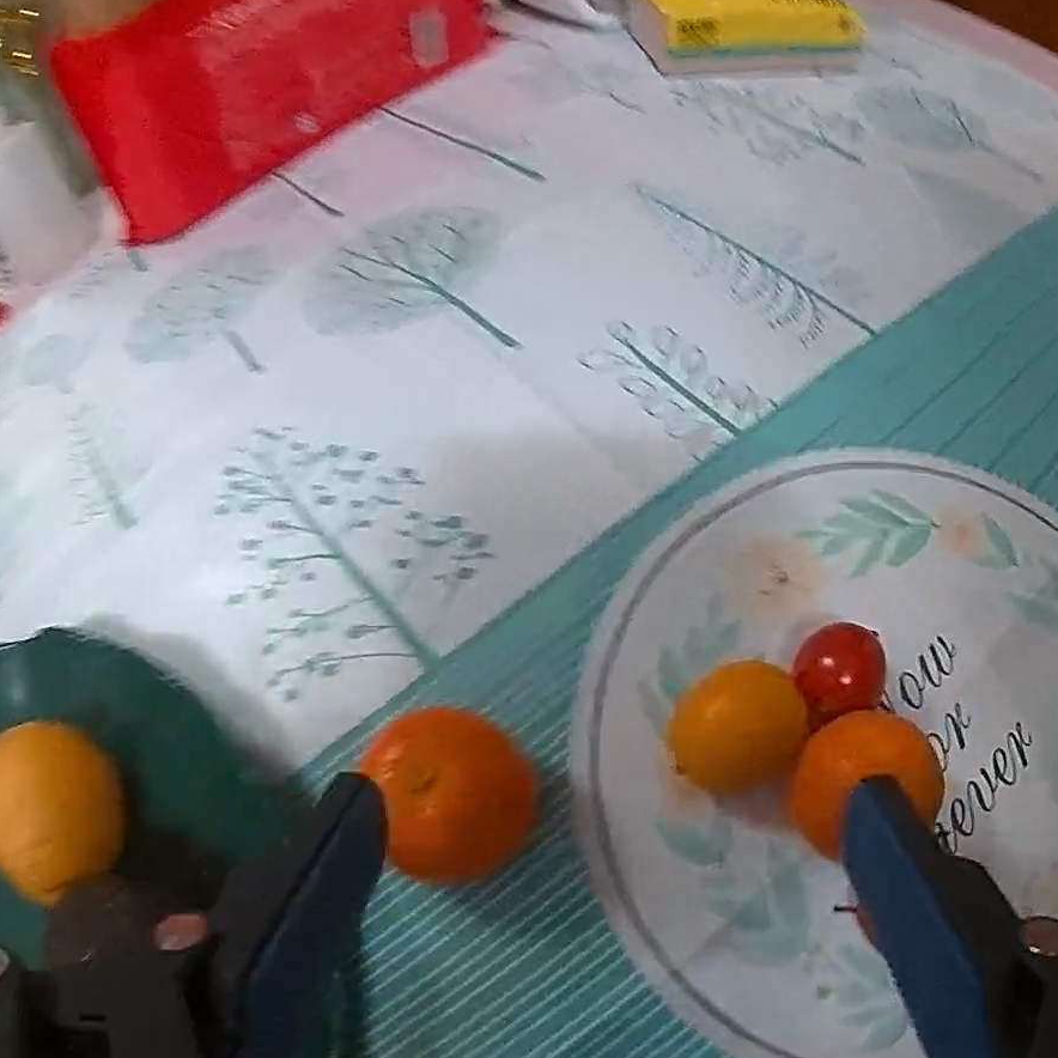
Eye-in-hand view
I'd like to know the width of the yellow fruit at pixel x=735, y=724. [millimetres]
Around 33 millimetres, I'd say.
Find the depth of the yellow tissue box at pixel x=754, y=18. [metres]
0.338 metres or so.
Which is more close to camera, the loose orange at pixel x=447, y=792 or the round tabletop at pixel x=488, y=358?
That would be the loose orange.
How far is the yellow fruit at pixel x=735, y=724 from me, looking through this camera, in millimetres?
About 175 millimetres.
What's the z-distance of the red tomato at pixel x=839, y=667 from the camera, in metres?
It's roughly 0.184 metres from the lens.
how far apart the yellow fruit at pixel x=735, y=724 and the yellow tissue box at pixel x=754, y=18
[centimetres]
Around 41.8 centimetres, point to point.
